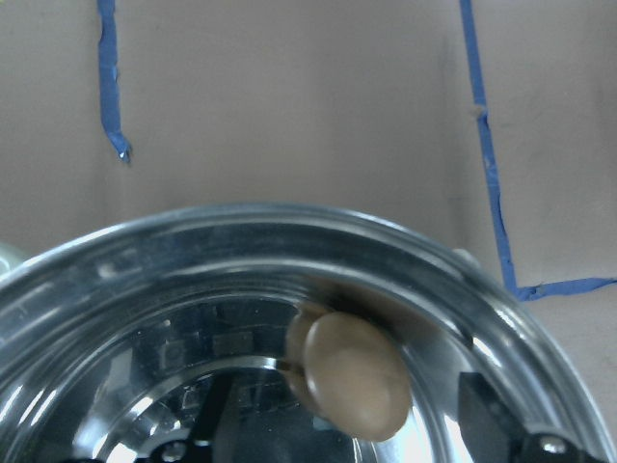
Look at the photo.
I'm about to grab the brown egg near (354, 367). How wide is it?
(1) 11.4 centimetres
(2) 5.4 centimetres
Answer: (2)
If I'm looking through this camera, how far away is the brown egg near (354, 367)?
(1) 10.2 centimetres
(2) 5.7 centimetres
(3) 33.0 centimetres
(4) 18.4 centimetres
Answer: (4)
